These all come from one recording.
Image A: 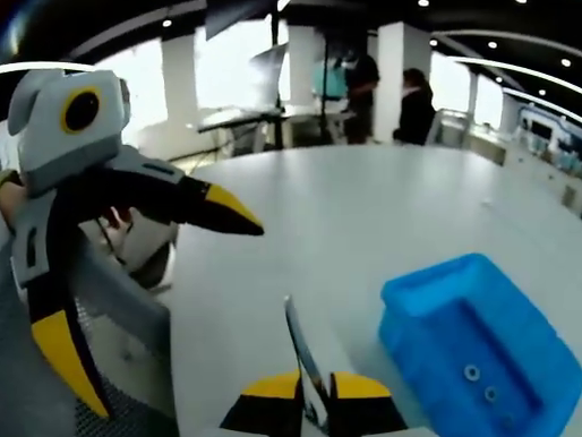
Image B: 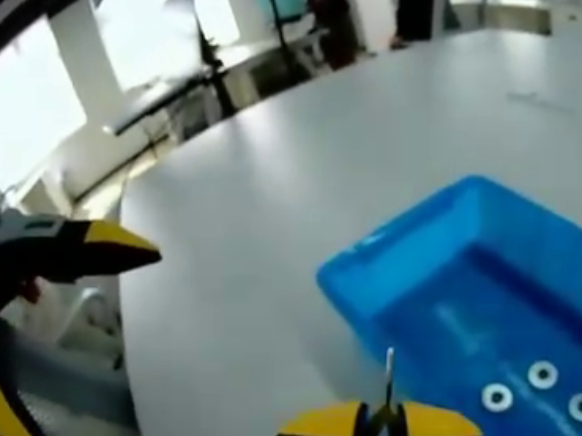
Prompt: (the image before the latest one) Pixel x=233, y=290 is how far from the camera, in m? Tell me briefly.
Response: It's 0.23 m away.

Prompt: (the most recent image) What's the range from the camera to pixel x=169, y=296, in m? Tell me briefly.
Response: About 0.29 m.

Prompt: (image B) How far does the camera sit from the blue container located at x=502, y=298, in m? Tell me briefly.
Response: 0.17 m, roughly.

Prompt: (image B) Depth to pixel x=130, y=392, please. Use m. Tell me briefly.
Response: 0.22 m from the camera.

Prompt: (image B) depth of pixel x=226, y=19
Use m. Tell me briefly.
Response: Roughly 3.53 m from the viewpoint.

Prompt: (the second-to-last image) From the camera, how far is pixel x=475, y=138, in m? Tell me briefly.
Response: Pixel x=475, y=138 sits about 2.29 m away.

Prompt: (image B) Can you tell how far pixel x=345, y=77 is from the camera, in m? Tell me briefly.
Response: The camera is 0.68 m from pixel x=345, y=77.

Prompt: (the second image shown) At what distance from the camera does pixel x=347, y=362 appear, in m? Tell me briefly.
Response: About 0.18 m.

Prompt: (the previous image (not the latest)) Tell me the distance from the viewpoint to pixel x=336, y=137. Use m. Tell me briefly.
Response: Somewhere near 2.35 m.

